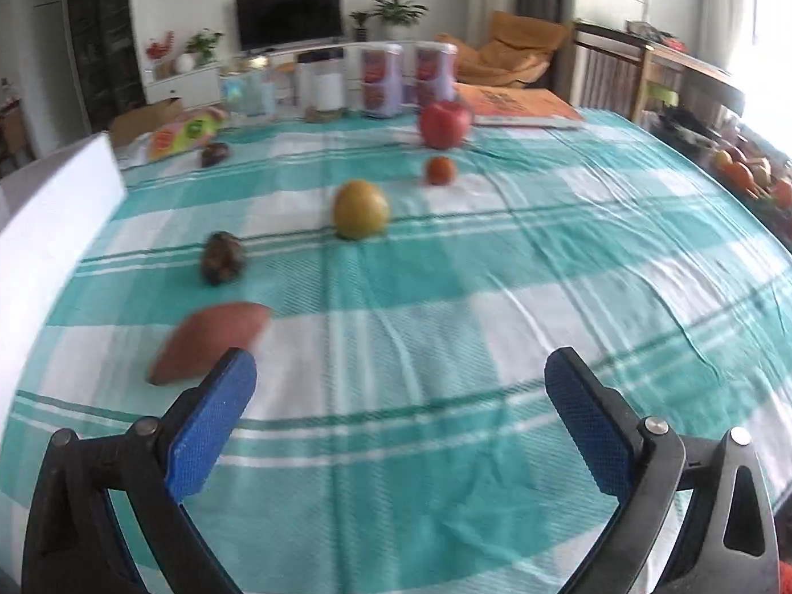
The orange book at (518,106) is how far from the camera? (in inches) 20.6 inches
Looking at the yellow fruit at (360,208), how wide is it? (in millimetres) 46 millimetres
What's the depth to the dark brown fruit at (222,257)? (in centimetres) 24.1 centimetres
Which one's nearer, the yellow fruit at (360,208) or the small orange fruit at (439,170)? The yellow fruit
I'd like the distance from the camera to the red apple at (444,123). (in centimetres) 40.5 centimetres
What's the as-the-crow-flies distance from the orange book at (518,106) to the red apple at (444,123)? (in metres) 0.204 metres
